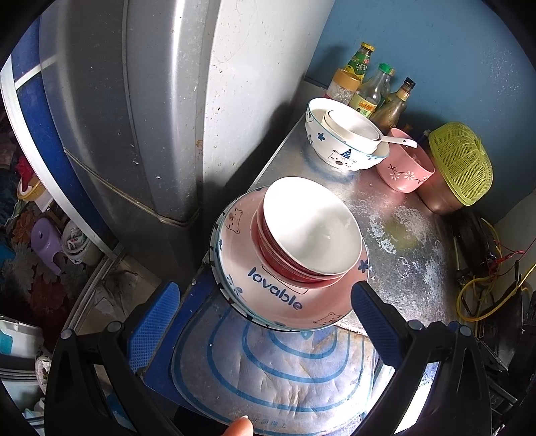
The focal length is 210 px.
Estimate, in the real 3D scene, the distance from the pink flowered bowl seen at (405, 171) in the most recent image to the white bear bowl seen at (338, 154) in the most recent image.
about 189 millimeters

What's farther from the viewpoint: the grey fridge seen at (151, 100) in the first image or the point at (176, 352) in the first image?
the point at (176, 352) in the first image

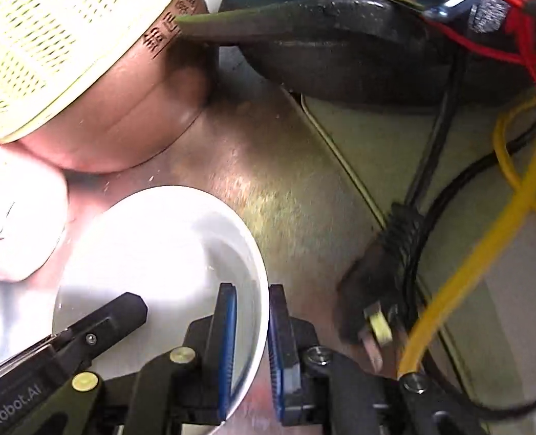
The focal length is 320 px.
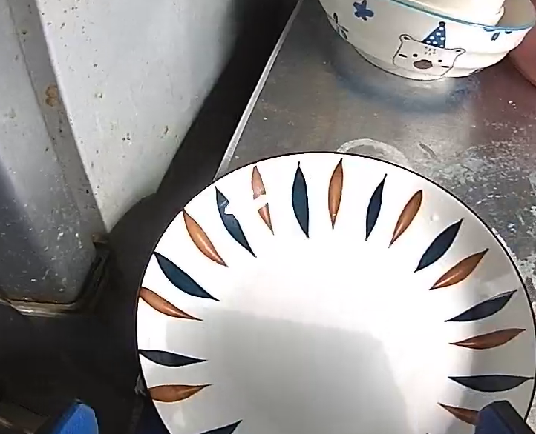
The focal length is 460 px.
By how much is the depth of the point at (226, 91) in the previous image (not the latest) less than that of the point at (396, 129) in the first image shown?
136 millimeters

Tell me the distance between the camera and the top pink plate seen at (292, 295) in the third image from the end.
about 222 millimeters

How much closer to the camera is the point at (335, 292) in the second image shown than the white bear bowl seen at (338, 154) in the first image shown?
169 millimeters

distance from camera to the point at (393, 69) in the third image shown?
about 368 millimeters

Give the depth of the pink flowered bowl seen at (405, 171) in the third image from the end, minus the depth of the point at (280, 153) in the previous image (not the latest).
151 millimeters

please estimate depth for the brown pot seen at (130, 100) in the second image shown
about 206 millimeters

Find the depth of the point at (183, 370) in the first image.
about 179 millimeters

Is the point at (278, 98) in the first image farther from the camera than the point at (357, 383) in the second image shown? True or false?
true

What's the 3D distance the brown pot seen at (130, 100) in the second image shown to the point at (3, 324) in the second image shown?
about 315 millimeters

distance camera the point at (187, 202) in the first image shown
about 267 millimeters

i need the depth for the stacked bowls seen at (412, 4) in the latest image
about 276 millimeters

